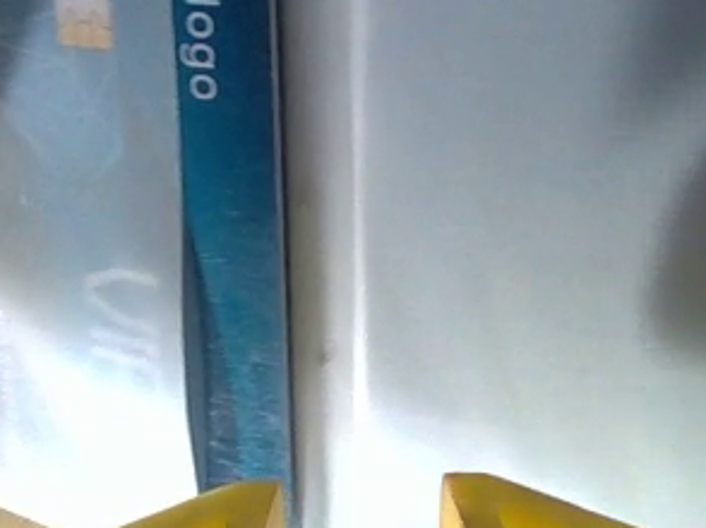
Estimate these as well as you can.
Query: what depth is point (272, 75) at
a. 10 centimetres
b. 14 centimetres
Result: a
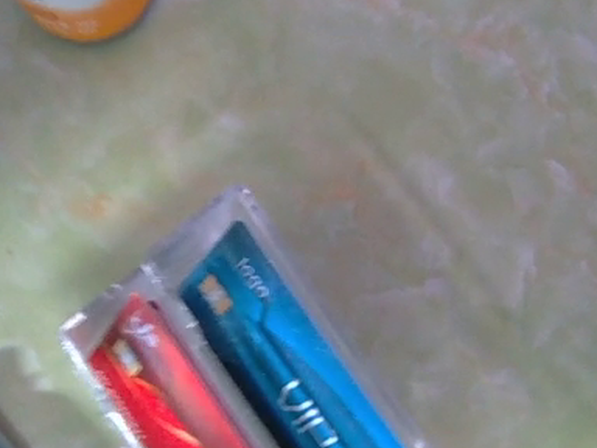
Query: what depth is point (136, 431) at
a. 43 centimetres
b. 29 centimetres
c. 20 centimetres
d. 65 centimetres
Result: c
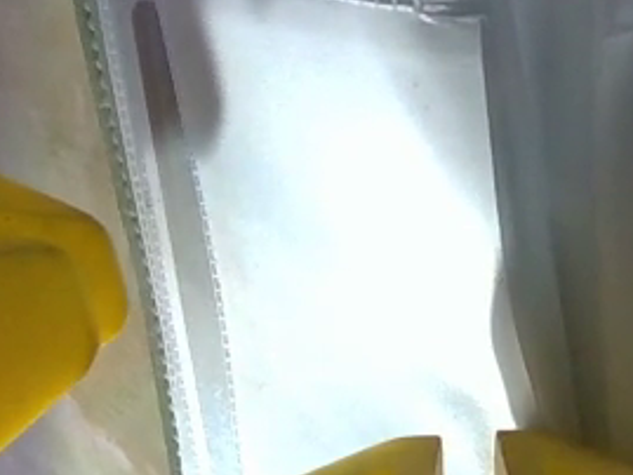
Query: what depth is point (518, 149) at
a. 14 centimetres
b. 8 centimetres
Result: b
